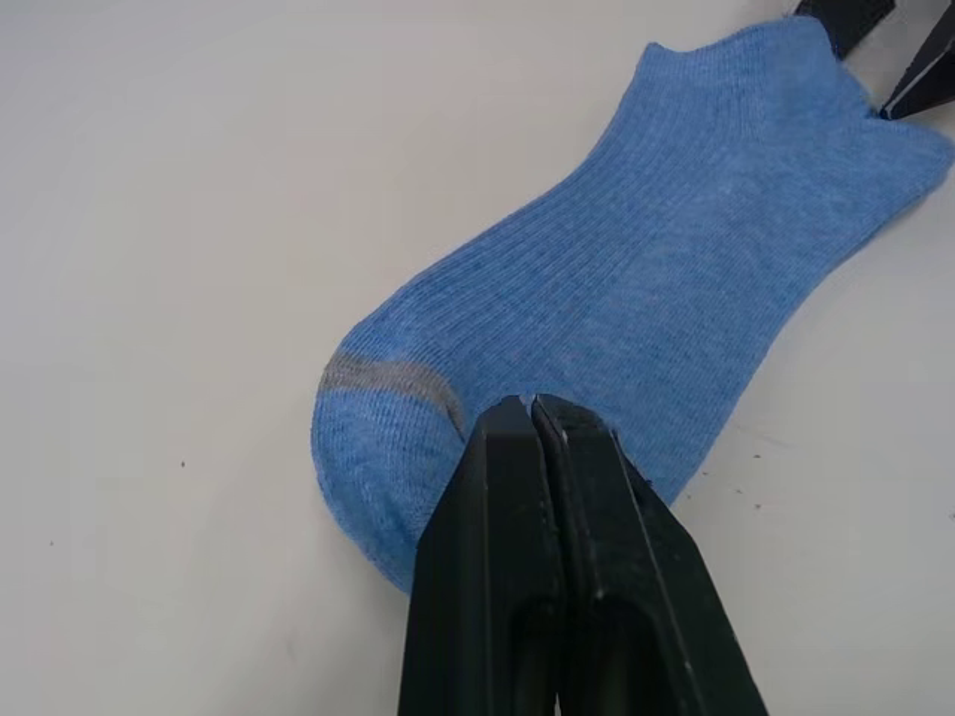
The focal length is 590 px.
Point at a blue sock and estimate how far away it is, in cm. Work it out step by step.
Pixel: (631, 297)
Edges: (524, 209), (725, 420)
Apparent span = sqrt((725 - 524)^2 + (420 - 209)^2) = 291 px
True span: about 7.2 cm
Distance = focal length * true span / apparent span = 590 * 7.2 / 291 = 14.6 cm
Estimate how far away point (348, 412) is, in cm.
10.3
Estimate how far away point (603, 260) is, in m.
0.15
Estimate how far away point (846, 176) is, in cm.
16.3
